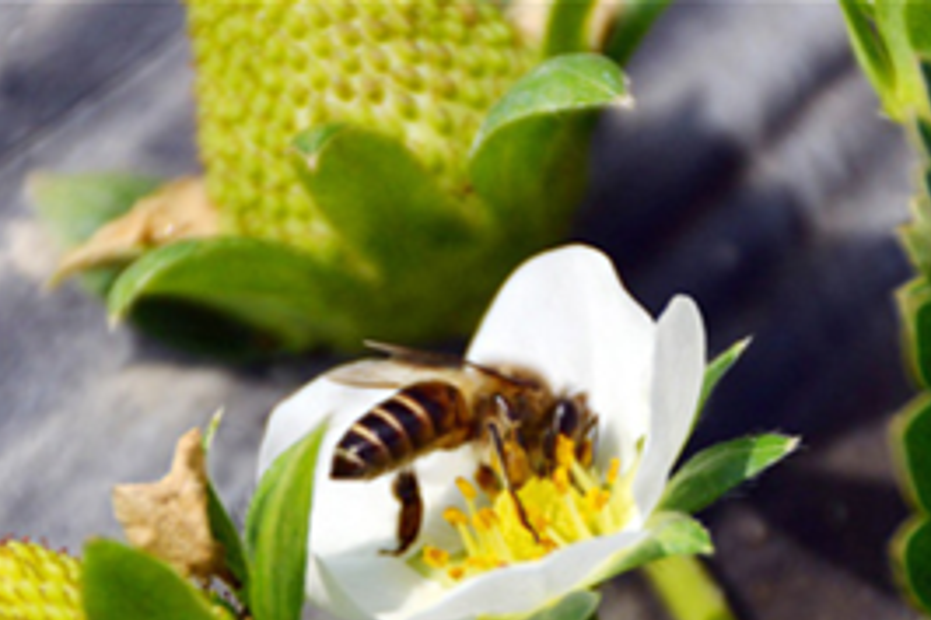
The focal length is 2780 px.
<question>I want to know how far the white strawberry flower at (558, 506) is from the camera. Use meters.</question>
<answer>0.176 meters from the camera.</answer>
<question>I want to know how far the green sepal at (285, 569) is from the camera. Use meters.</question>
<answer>0.155 meters from the camera.</answer>
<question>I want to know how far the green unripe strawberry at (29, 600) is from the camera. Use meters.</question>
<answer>0.157 meters from the camera.</answer>
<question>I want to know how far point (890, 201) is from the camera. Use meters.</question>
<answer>0.204 meters from the camera.</answer>
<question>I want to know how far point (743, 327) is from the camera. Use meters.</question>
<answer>0.202 meters from the camera.</answer>
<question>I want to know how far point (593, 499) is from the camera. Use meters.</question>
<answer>0.175 meters from the camera.</answer>
